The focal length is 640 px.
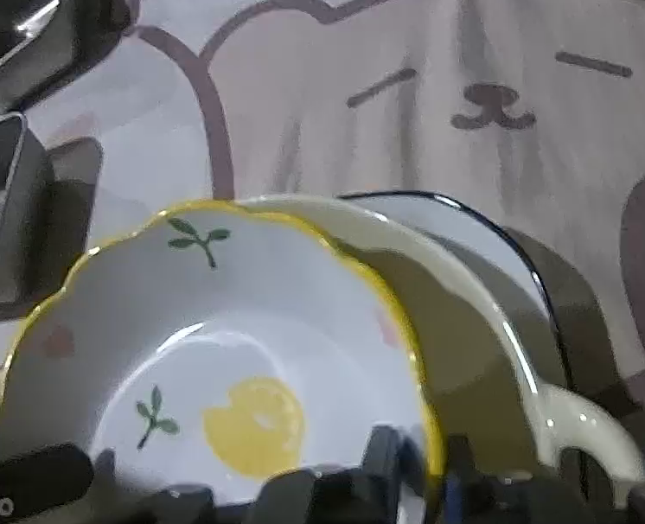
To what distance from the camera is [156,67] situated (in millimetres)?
362

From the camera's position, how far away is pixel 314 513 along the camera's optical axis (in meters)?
0.091

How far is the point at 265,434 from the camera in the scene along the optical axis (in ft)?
0.559

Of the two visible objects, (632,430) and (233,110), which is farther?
(233,110)

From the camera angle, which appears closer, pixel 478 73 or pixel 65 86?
pixel 478 73

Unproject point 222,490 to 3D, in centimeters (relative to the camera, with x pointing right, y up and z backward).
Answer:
(-2.9, -6.3, -17.1)

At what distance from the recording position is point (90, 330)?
0.622ft

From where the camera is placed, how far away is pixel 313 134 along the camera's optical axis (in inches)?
11.68

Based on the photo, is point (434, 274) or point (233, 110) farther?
point (233, 110)

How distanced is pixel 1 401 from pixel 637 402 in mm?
211

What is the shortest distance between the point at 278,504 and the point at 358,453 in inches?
2.76

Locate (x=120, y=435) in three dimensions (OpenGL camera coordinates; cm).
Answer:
(-6.4, -5.3, -19.0)

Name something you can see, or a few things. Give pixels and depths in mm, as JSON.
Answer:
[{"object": "dark-rimmed plate", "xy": [464, 224], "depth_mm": 206}]

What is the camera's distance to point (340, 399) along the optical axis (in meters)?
0.161

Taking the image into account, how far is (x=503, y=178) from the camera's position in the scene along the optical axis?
252mm

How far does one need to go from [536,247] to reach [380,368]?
0.110m

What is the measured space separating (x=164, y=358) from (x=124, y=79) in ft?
0.776

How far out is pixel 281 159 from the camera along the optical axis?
0.974ft
